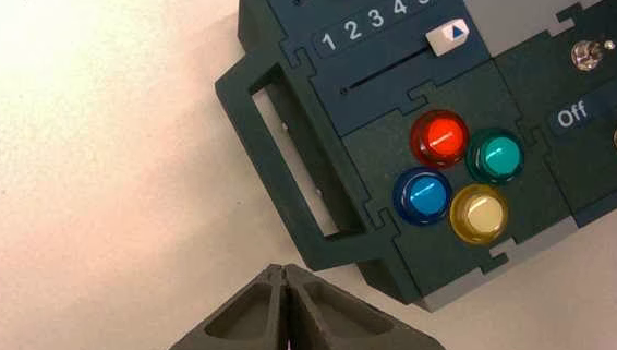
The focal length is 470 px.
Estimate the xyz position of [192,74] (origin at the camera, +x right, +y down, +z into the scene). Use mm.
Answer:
(-85, -73, 339)

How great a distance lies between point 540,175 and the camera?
282mm

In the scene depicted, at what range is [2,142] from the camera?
1.025 feet

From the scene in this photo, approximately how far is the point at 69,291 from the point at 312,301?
0.270 meters

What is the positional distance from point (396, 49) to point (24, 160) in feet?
0.850

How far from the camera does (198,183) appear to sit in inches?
13.15

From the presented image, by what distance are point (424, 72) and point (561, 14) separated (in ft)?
0.291

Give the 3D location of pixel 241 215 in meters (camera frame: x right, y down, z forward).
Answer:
(-0.049, 0.029, 0.338)

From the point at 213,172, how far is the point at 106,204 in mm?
79

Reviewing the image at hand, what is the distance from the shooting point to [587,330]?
0.376 meters

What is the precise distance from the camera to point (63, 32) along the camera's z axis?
0.326 metres

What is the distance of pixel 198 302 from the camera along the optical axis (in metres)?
0.328

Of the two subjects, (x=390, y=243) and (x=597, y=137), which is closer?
(x=390, y=243)

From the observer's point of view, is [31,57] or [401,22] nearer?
[401,22]

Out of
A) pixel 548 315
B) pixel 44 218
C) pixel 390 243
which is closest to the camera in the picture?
pixel 390 243

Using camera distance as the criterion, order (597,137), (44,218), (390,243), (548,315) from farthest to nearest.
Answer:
1. (548,315)
2. (44,218)
3. (597,137)
4. (390,243)

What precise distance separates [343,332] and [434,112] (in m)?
0.198

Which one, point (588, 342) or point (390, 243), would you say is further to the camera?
point (588, 342)

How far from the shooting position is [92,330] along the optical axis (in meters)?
0.314

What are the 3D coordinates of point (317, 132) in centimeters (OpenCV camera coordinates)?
(0.4, -2.3, 26.1)

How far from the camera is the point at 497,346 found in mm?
363

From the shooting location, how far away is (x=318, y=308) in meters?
0.107

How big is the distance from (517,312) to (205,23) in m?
0.315
